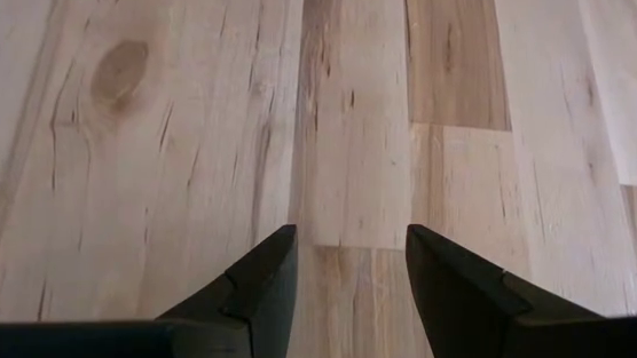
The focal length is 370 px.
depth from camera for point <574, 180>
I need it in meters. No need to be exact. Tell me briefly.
From the lens, point <574, 180> is about 0.15 m away.
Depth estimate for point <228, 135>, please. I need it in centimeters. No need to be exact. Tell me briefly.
Point <228, 135> sits 13 cm from the camera.
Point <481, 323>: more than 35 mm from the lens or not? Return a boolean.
true
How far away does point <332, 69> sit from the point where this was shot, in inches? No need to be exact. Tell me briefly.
Relative to the camera, point <332, 69> sits at a depth of 6 in.
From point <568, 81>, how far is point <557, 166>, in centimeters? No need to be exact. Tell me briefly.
The vector from point <568, 81> to point <557, 166> has a length of 4 cm.
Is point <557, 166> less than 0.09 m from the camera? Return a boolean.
false
